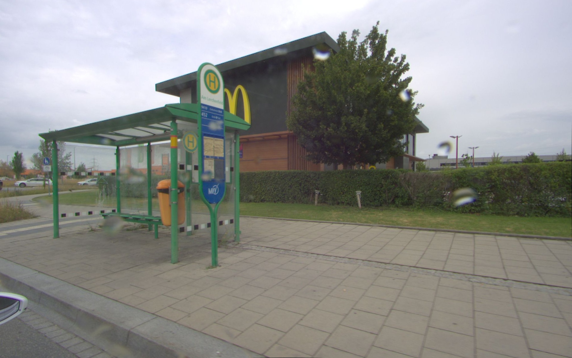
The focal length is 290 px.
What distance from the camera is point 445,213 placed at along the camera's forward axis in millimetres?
9465

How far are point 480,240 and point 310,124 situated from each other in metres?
6.80

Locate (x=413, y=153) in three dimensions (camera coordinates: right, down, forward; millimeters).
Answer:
(21587, -5044, 49629)

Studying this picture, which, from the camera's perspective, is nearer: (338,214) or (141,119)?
(141,119)

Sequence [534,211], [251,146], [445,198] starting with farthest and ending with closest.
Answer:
[251,146] → [445,198] → [534,211]

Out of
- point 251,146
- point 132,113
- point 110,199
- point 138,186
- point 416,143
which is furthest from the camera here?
point 416,143

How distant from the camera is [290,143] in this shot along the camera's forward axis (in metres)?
19.7

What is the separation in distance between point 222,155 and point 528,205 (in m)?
8.96

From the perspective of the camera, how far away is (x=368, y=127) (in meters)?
10.4

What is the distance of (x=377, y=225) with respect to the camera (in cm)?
716

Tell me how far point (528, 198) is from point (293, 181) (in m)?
7.90

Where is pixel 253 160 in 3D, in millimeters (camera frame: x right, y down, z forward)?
(-2465, -1716, 21623)

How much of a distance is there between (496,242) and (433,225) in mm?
1593

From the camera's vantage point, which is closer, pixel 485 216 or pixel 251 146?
pixel 485 216

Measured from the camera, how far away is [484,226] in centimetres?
674

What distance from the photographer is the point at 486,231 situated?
6.17 m

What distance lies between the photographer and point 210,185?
4.37 meters

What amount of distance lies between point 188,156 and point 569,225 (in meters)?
8.84

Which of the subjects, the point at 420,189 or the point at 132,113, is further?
the point at 420,189

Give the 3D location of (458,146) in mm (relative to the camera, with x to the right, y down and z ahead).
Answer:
(20215, -4283, 34363)

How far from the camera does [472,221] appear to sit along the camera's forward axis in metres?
7.35

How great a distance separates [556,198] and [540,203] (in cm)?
38

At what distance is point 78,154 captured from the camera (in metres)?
7.46
